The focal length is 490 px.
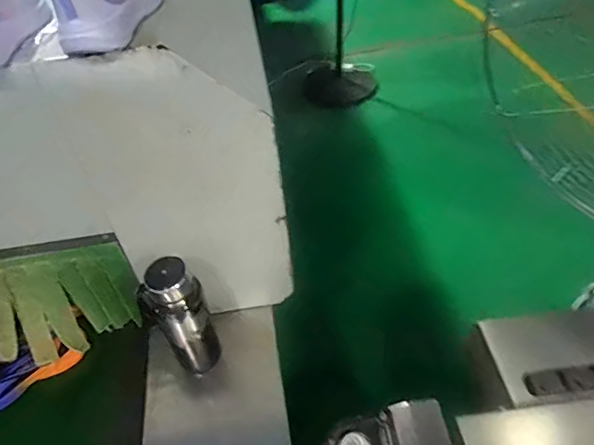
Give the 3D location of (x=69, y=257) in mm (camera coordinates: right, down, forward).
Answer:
(-383, 60, 801)

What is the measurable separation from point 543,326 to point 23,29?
735mm

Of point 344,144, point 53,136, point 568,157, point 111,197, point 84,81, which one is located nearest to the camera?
point 84,81

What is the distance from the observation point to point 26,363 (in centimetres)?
84.3

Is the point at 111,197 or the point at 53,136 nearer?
the point at 53,136

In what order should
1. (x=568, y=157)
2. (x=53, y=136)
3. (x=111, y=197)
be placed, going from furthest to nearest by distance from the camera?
(x=568, y=157), (x=111, y=197), (x=53, y=136)

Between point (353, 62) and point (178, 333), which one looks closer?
point (178, 333)

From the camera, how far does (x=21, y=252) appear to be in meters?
0.768

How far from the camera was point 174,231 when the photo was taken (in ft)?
2.641

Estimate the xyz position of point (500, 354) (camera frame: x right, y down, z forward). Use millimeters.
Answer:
(238, 155, 582)

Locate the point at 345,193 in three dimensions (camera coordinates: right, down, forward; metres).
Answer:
(0.257, -0.156, 2.620)

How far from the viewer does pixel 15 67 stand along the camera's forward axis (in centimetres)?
55.2

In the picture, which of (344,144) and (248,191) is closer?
(248,191)

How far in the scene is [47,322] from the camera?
0.852 m

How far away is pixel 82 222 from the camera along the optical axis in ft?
2.479

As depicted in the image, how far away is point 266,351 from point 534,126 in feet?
2.239

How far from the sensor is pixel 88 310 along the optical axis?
894 mm

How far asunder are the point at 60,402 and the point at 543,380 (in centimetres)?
84.6

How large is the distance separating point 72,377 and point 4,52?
0.646m

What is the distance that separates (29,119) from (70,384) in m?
0.556

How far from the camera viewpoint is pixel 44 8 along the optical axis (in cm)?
60.0

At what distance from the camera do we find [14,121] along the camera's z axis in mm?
630
